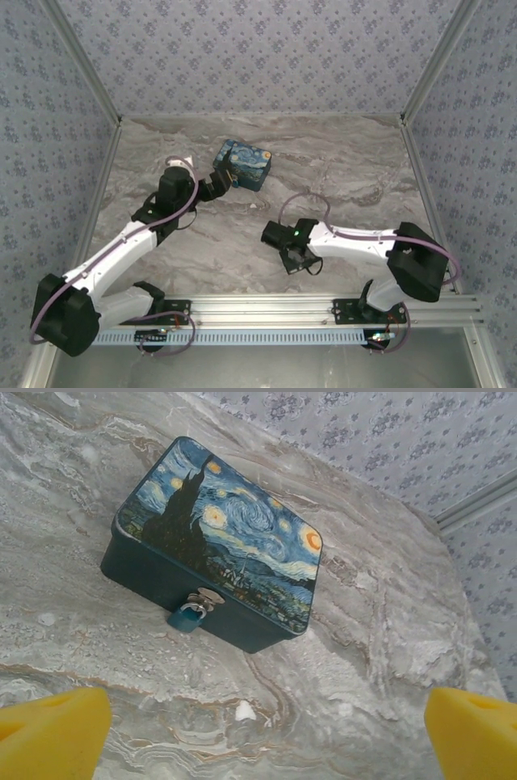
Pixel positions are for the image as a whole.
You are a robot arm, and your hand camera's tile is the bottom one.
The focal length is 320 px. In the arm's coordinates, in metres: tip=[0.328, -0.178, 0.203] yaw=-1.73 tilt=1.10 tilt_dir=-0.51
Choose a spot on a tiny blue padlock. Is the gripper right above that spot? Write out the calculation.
Tiny blue padlock: at (186, 617)
Going straight down, the gripper lands at: (119, 747)
Offset right in the image ≈ 0.026 m
Offset up in the image ≈ 0.099 m
Image right, in the arm's axes = (cos(yaw), sin(yaw)) = (cos(-1.73), sin(-1.73)) = (-0.159, -0.987)
Image up, in the arm's axes = (-sin(yaw), cos(yaw)) = (0.987, -0.159)
Move = offset right × image right + offset up × image up = 0.026 × (-0.159, -0.987) + 0.099 × (0.987, -0.159) = (0.094, -0.041) m
Goal = tip + move = (0.328, -0.178) + (0.094, -0.041) = (0.422, -0.219) m
Length of the move = √(0.094² + (-0.041)²) = 0.103 m
Lined up (within 0.02 m)? 0.103 ≥ 0.02, so no
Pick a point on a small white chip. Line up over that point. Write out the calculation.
Small white chip: at (244, 713)
Going straight down, the gripper lands at: (119, 747)
Offset right in the image ≈ 0.102 m
Offset up in the image ≈ 0.034 m
Image right, in the arm's axes = (cos(yaw), sin(yaw)) = (cos(-1.73), sin(-1.73)) = (-0.159, -0.987)
Image up, in the arm's axes = (-sin(yaw), cos(yaw)) = (0.987, -0.159)
Move = offset right × image right + offset up × image up = 0.102 × (-0.159, -0.987) + 0.034 × (0.987, -0.159) = (0.017, -0.106) m
Goal = tip + move = (0.328, -0.178) + (0.017, -0.106) = (0.345, -0.284) m
Length of the move = √(0.017² + (-0.106)²) = 0.107 m
Already lined up (within 0.02 m)? 0.107 ≥ 0.02, so no
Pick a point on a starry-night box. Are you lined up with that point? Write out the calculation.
Starry-night box: at (219, 541)
Going straight down, the gripper lands at: (119, 747)
Offset right in the image ≈ 0.025 m
Offset up in the image ≈ 0.147 m
Image right, in the arm's axes = (cos(yaw), sin(yaw)) = (cos(-1.73), sin(-1.73)) = (-0.159, -0.987)
Image up, in the arm's axes = (-sin(yaw), cos(yaw)) = (0.987, -0.159)
Move = offset right × image right + offset up × image up = 0.025 × (-0.159, -0.987) + 0.147 × (0.987, -0.159) = (0.141, -0.048) m
Goal = tip + move = (0.328, -0.178) + (0.141, -0.048) = (0.469, -0.226) m
Length of the move = √(0.141² + (-0.048)²) = 0.149 m
Lined up (within 0.02 m)? 0.149 ≥ 0.02, so no
